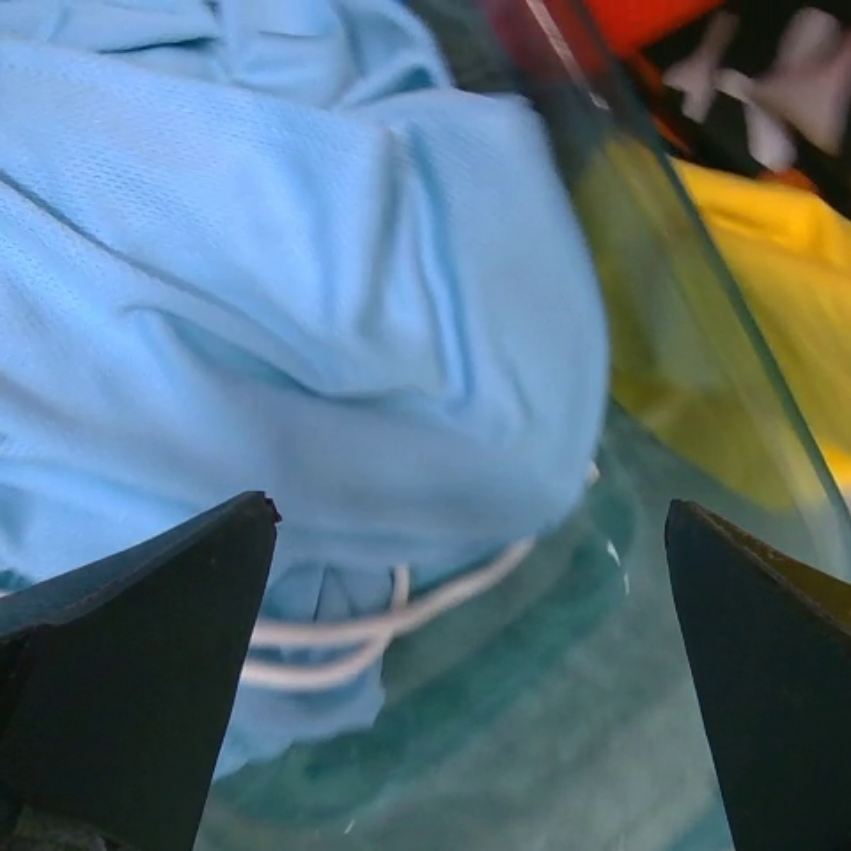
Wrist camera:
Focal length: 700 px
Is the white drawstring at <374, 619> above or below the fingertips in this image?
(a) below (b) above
a
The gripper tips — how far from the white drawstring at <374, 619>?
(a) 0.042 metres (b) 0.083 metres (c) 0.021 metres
b
